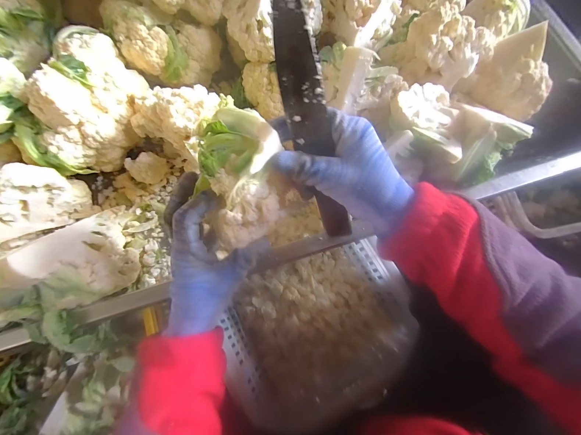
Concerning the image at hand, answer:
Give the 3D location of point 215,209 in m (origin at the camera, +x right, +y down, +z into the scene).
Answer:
(-0.068, -0.007, 0.229)

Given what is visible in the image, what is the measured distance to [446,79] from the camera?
0.33m

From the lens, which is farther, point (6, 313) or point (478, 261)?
point (6, 313)

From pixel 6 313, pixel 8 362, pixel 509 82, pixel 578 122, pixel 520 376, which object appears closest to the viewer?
pixel 520 376

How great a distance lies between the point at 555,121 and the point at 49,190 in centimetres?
66.8

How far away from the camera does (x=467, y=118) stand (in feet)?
0.97

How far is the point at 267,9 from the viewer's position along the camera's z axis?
307 millimetres

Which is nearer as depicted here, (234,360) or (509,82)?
(509,82)

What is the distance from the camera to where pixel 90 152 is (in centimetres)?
31.8

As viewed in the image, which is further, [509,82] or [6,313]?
[509,82]

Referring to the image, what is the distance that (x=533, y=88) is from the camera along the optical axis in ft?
0.99

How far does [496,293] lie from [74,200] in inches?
18.72

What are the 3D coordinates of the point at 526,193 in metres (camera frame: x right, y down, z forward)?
(0.570, -0.058, 0.611)

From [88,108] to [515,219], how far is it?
705 mm

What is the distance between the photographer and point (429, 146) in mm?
291

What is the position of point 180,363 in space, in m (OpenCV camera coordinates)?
(-0.095, 0.126, 0.218)

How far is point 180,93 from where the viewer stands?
30.1cm

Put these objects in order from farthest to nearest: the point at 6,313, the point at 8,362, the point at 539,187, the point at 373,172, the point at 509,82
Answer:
the point at 539,187, the point at 8,362, the point at 509,82, the point at 6,313, the point at 373,172

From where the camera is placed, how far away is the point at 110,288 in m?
0.31

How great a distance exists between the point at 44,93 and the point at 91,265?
193mm

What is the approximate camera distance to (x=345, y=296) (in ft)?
1.95

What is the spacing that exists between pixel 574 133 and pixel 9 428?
97.4cm

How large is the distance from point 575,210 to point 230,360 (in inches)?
32.78
